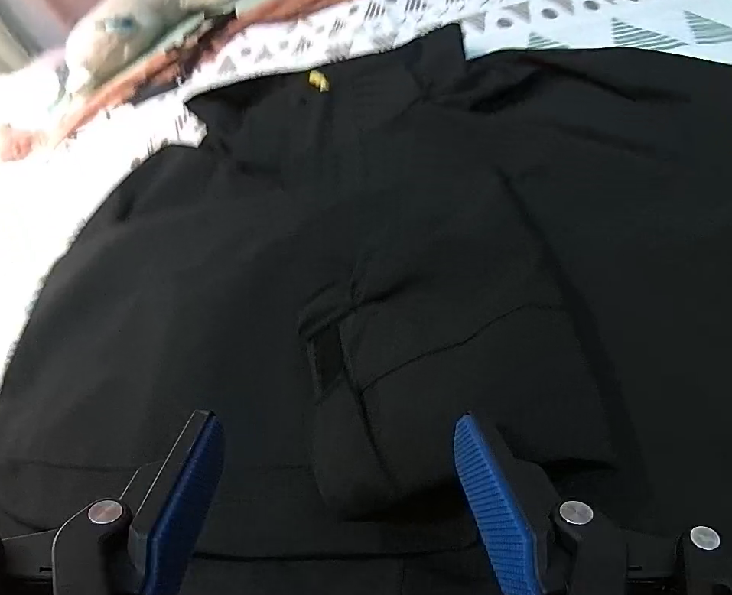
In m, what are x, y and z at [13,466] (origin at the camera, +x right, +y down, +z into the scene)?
(-0.215, 0.105, 0.216)

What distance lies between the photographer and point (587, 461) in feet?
0.405

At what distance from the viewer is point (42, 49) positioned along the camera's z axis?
111.3 centimetres

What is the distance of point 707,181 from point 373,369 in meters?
0.188

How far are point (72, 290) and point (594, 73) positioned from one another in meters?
0.401

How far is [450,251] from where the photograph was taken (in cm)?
20.1

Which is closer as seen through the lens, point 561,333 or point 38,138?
point 561,333

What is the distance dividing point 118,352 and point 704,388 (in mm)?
282

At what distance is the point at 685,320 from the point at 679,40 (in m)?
0.282

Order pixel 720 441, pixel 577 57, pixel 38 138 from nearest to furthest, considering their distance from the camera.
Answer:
pixel 720 441, pixel 577 57, pixel 38 138

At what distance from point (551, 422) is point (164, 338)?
0.640 ft

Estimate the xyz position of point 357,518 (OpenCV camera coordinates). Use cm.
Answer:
(-0.2, 7.5, 14.9)

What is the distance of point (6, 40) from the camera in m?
0.998

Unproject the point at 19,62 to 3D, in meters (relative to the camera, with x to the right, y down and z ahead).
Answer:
(-1.089, -0.758, 1.057)

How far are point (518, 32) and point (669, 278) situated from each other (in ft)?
0.941

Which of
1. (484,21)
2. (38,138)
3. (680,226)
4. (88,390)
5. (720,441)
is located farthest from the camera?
(38,138)

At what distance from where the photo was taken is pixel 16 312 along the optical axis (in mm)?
367

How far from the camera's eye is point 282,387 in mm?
194

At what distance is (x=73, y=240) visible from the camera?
0.354 m

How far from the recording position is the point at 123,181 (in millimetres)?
373

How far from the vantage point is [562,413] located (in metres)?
0.134

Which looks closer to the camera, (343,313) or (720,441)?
(720,441)

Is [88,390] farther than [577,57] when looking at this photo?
No
